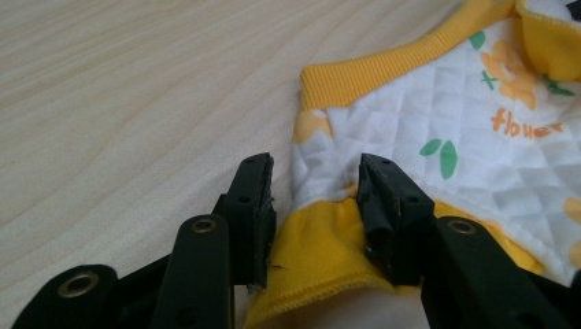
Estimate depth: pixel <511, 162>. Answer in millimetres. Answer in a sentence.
Pixel <511, 162> has a depth from the camera of 102 millimetres.
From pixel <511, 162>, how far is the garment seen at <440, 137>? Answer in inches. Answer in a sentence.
The real-world distance between pixel <511, 162> and the garment seen at <440, 137> is approximately 1.0 inches.
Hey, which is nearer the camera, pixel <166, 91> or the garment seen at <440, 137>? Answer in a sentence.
In the depth comparison of pixel <166, 91> and the garment seen at <440, 137>, the closer one is the garment seen at <440, 137>.
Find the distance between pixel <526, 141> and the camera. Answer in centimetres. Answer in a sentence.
The distance between the lens and pixel <526, 141> is 11.0 centimetres.
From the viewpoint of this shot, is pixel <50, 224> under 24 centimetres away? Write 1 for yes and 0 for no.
1
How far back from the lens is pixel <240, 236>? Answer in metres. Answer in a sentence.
From the lens, pixel <240, 236> is about 0.071 metres away.
